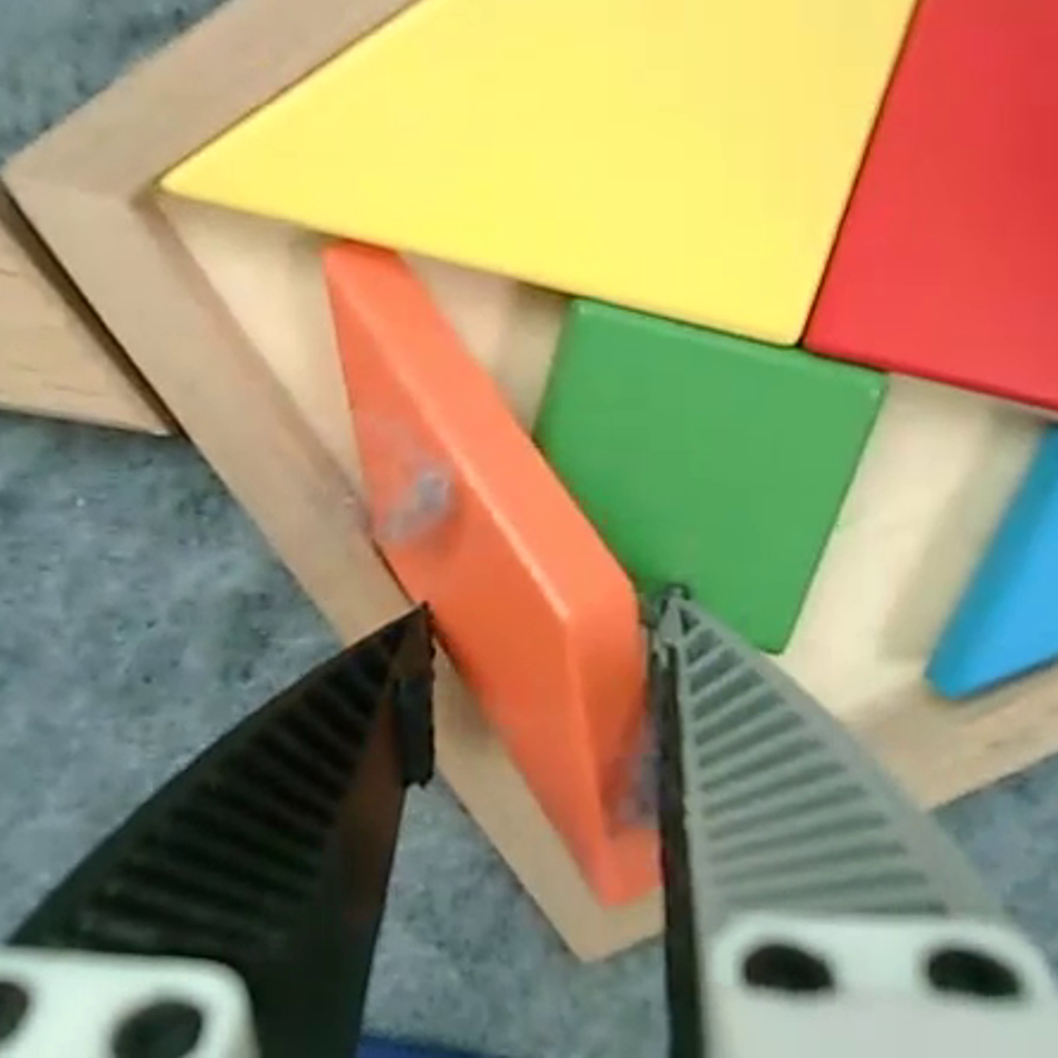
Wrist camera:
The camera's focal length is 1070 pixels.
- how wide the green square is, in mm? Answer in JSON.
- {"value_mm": 34}
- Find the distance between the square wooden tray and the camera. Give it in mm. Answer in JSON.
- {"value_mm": 110}
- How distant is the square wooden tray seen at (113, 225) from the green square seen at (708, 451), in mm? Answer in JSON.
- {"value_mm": 66}
